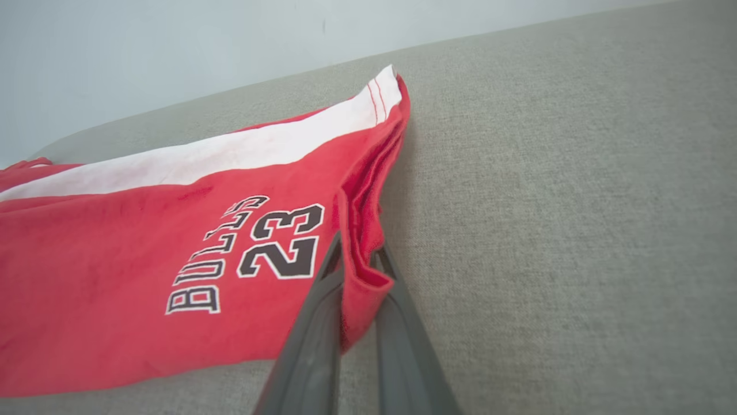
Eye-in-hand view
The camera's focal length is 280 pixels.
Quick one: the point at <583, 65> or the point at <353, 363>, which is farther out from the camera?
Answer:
the point at <583, 65>
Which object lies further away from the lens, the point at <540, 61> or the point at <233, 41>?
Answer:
the point at <233, 41>
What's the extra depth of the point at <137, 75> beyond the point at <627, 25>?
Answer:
approx. 302 mm
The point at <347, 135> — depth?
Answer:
approx. 177 mm
